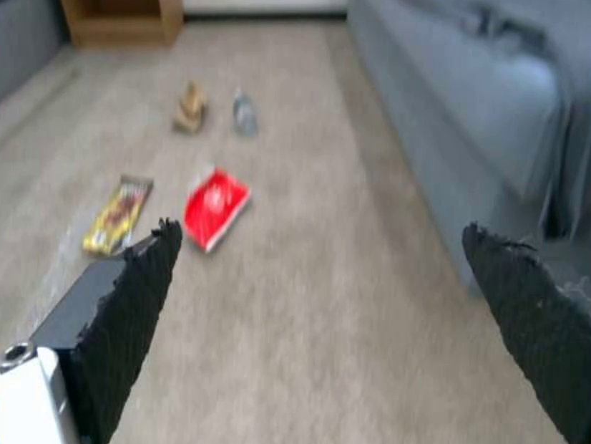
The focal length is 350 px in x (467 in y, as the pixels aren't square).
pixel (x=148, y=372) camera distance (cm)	49
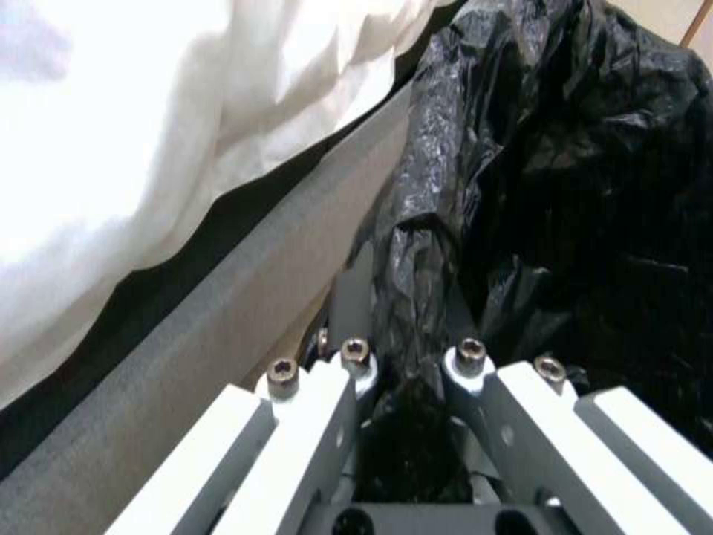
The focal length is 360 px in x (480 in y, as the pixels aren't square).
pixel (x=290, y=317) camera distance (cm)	55
